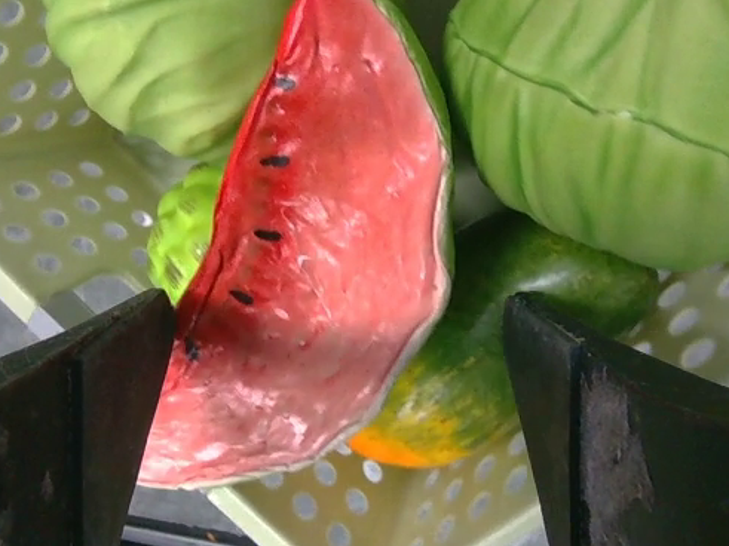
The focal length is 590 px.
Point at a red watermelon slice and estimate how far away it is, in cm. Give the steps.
Location: (316, 290)
Opposite edges: (253, 475), (408, 27)
Size in pixels = sqrt((408 - 253)^2 + (475 - 27)^2) = 474 px
Physical size: about 11.5 cm
Depth = focal length * physical size / size in pixels = 590 * 11.5 / 474 = 14.3 cm
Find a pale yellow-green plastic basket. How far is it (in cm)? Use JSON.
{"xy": [30, 189], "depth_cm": 20.9}
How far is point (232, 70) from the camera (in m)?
0.13
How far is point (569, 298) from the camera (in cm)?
14.8
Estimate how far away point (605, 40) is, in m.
0.10
